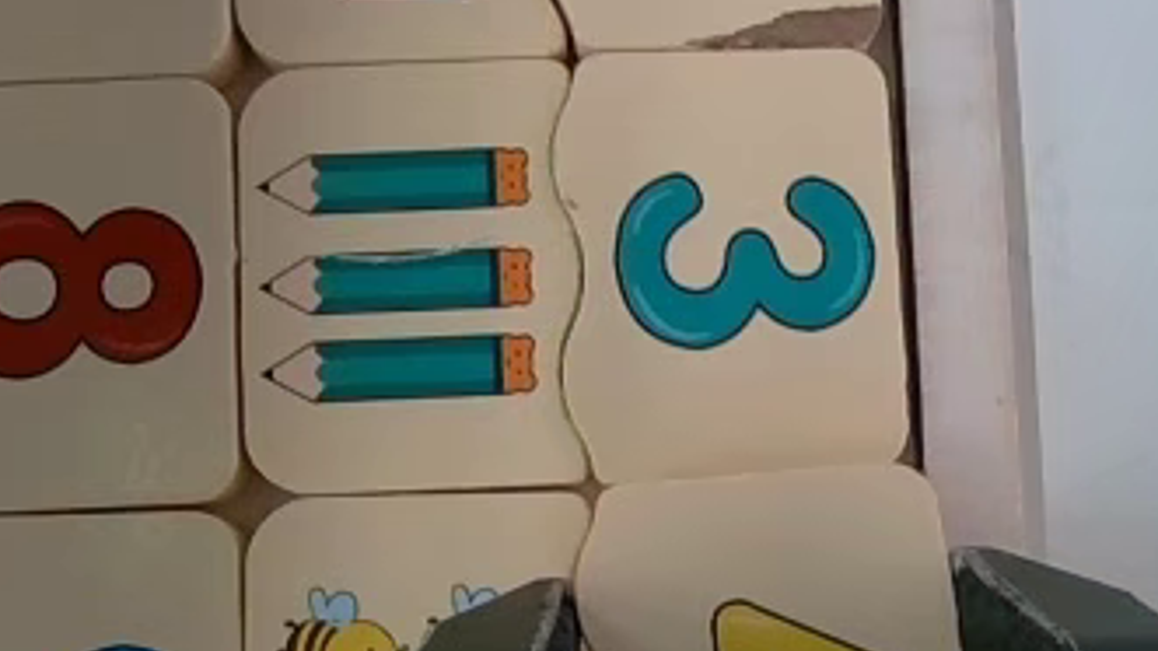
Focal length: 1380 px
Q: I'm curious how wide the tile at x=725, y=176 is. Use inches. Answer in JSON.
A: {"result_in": 1.0}
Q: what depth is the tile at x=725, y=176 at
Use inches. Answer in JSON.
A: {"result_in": 4.5}
